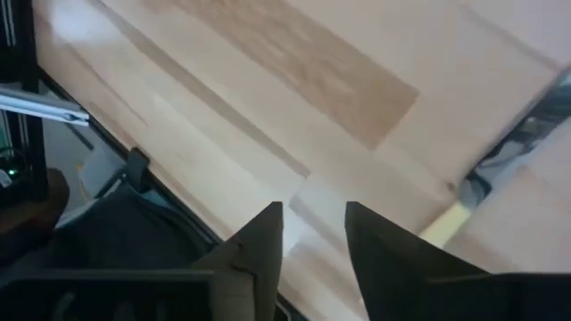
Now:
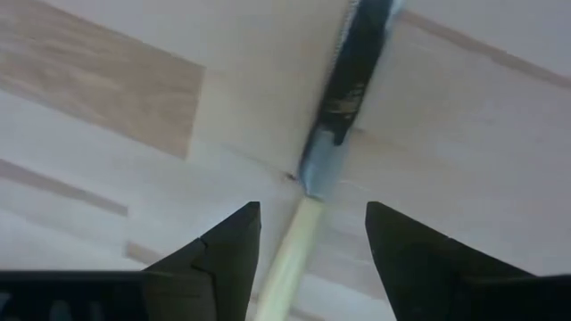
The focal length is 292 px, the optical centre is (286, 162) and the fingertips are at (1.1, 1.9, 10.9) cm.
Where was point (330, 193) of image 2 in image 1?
[483, 206]
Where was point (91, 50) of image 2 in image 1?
[346, 66]
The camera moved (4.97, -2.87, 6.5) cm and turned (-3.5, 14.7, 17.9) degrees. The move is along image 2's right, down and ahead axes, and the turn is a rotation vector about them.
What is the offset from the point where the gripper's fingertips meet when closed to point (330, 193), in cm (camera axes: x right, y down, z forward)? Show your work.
In image 1: (483, 206)
Lens distortion: small
Without the rotation = (483, 206) rotated by (3.5, -14.7, -17.9) degrees = (390, 140)
Disparity in x = 390 - 330 = 60 px
Pixels from centre = 390 - 286 = 104 px
Depth = (focal length × move right - pixels from centre × move ahead) / disparity = (292 × 4.97 - 104 × 6.5) / 60 = (1451.24 - 676) / 60 = 775.24 / 60 = 12.9 cm
Right of the camera = (x - centre x) × depth / focal length = (330 - 286) × 12.9 / 292 = 1.9 cm
Down from the camera = (y - centre y) × depth / focal length = (193 - 162) × 12.9 / 292 = 1.4 cm
Offset = (right, down, depth) - fingertips = (1.9, 1.4, 12.9) - (1.1, 1.9, 10.9) = (0.8, -0.5, 2.0) cm
If I closed now, would that point be between the fingertips? no
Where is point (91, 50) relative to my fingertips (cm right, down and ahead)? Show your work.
In image 1: (346, 66)
Lens distortion: small
Without the rotation = (346, 66) rotated by (3.5, -14.7, -17.9) degrees = (236, 44)
Disparity in x = 236 - 91 = 145 px
Pixels from centre = 236 - 286 = -50 px
Depth = (focal length × move right - pixels from centre × move ahead) / disparity = (292 × 4.97 - (-50) × 6.5) / 145 = (1451.24 - (-325)) / 145 = 1776.24 / 145 = 12.2 cm
Right of the camera = (x - centre x) × depth / focal length = (91 - 286) × 12.2 / 292 = -8.1 cm
Down from the camera = (y - centre y) × depth / focal length = (50 - 162) × 12.2 / 292 = -4.7 cm
Offset = (right, down, depth) - fingertips = (-8.1, -4.7, 12.2) - (1.1, 1.9, 10.9) = (-9.2, -6.6, 1.3) cm
If I closed now, would that point be between the fingertips? no
